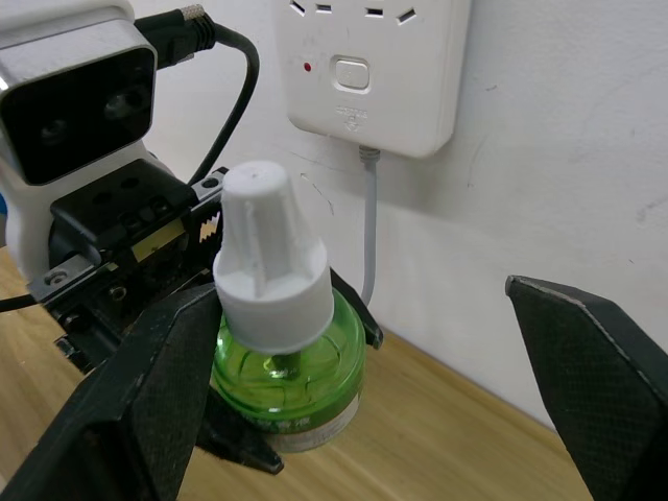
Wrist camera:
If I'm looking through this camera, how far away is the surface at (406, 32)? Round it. That's 0.17 meters.
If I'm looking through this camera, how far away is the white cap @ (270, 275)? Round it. That's 0.09 meters.
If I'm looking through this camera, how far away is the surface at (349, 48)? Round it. That's 0.19 meters.
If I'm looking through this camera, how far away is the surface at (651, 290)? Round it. That's 0.22 meters.
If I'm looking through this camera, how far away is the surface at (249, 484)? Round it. That's 0.26 meters.
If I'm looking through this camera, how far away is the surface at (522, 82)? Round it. That's 0.19 meters.
